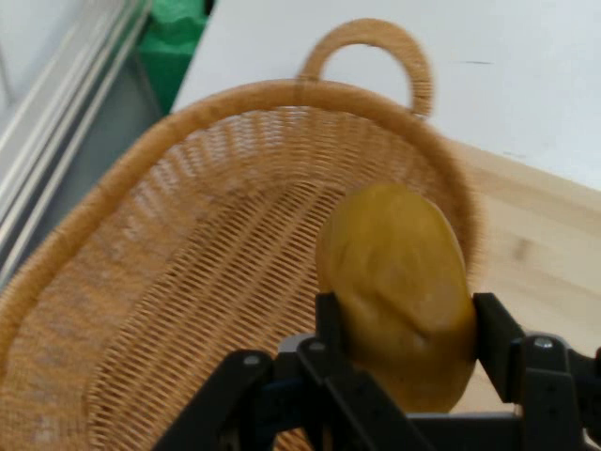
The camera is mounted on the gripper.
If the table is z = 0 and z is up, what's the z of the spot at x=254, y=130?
4.6 centimetres
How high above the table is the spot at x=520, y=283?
0.0 centimetres
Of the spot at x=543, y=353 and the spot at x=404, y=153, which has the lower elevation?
the spot at x=404, y=153
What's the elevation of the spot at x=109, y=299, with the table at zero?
1.6 centimetres
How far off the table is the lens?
36.8 centimetres
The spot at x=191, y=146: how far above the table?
5.5 centimetres
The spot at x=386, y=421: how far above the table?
26.8 centimetres
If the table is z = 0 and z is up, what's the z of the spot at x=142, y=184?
5.5 centimetres
